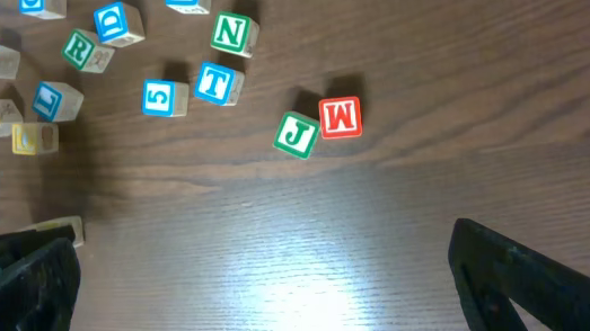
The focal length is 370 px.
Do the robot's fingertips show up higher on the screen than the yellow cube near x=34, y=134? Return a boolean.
false
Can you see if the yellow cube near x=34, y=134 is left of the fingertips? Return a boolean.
true
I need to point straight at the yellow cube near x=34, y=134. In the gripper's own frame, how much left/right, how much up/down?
left by 0.217 m / down by 0.086 m
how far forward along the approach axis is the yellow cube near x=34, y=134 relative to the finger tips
approximately 0.250 m
